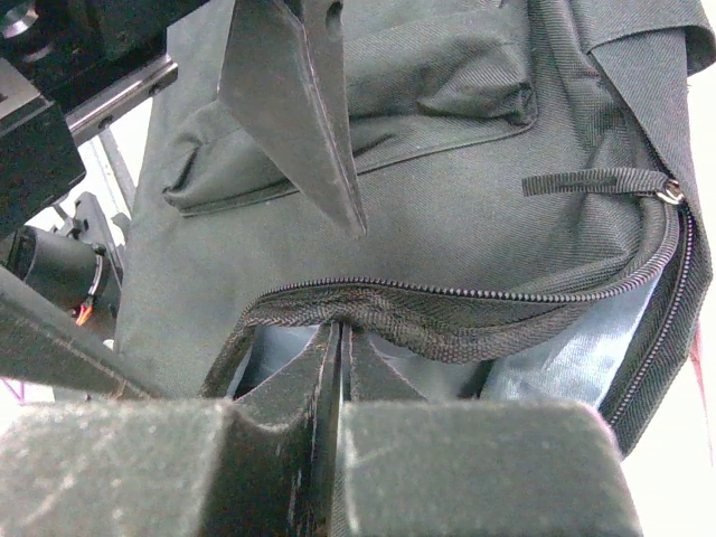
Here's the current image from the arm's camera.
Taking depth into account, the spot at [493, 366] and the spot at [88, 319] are 35.1 cm apart.
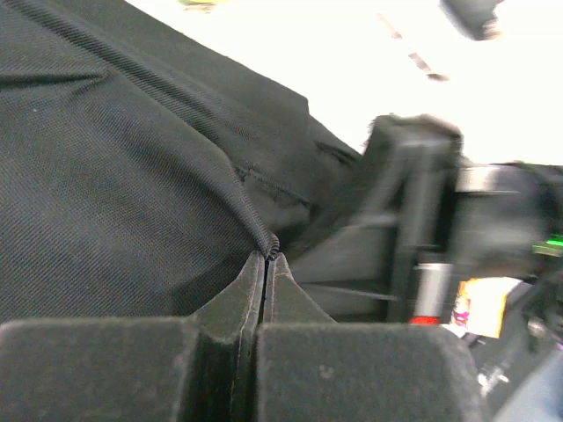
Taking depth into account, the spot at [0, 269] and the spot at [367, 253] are 18.0 cm apart.
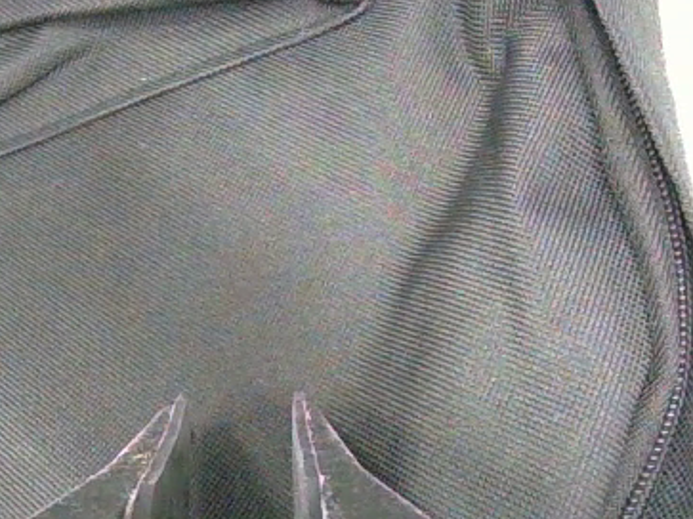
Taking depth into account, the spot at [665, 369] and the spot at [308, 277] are 7.4 cm apart.
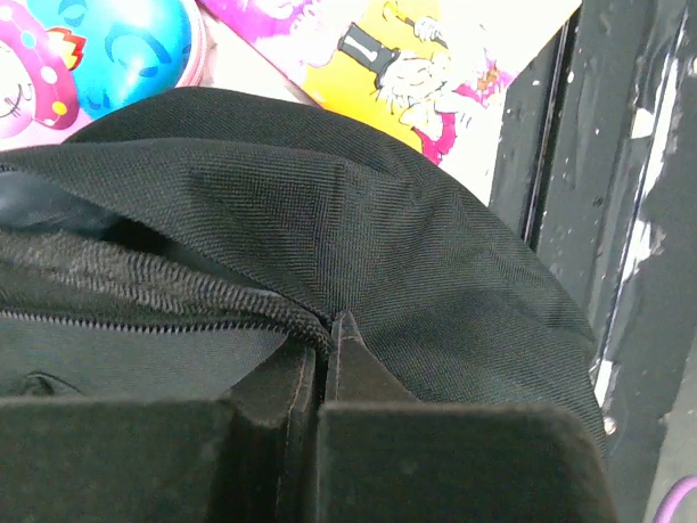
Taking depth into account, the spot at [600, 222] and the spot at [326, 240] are 21.2 cm apart.
